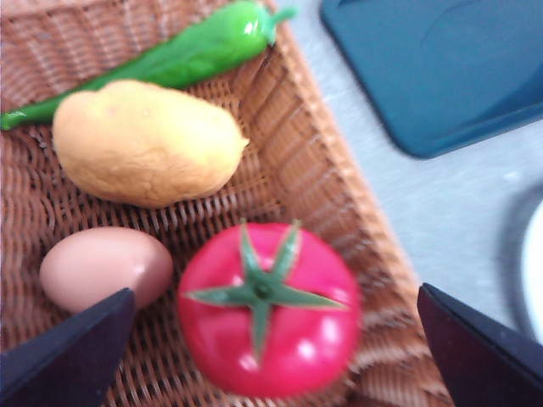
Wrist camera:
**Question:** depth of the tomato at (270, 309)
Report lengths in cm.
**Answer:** 15.4 cm.

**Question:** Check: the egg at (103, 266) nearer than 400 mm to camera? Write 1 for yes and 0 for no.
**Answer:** 1

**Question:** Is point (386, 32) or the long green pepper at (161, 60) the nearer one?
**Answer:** The long green pepper at (161, 60).

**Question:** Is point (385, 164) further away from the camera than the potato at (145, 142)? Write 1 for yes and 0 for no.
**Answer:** 1

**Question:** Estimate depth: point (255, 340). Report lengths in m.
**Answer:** 0.150 m.

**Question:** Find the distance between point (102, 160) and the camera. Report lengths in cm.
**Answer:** 18.6 cm.

